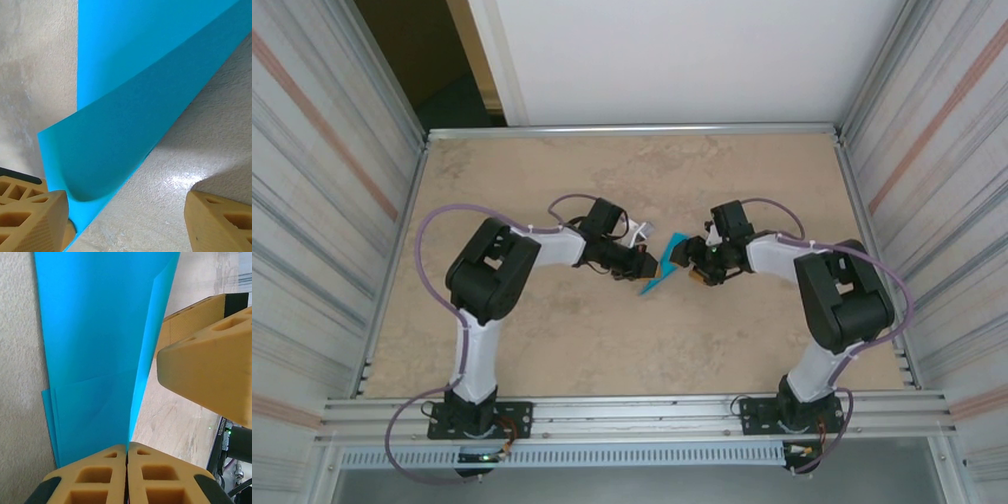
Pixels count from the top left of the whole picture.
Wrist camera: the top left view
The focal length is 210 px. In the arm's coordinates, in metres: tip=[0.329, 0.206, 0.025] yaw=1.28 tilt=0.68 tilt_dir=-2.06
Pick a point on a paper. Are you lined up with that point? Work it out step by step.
Paper: pixel (133, 120)
Spot straight below the gripper: (147, 182)
Offset right in the picture ≈ 0.002 m
Offset up in the picture ≈ 0.037 m
Picture right, in the arm's axes = (cos(yaw), sin(yaw)) = (cos(1.28), sin(1.28)) = (0.287, 0.958)
Picture up, in the arm's axes = (-sin(yaw), cos(yaw)) = (-0.958, 0.287)
Move = offset right * picture right + offset up * picture up = 0.002 * (0.287, 0.958) + 0.037 * (-0.958, 0.287) = (-0.035, 0.013) m
Target = tip + move = (0.329, 0.206) + (-0.035, 0.013) = (0.294, 0.219) m
Distance to move = sqrt((-0.035)^2 + 0.013^2) = 0.037 m
Lined up (within 0.02 m)? 0.037 >= 0.02, so no
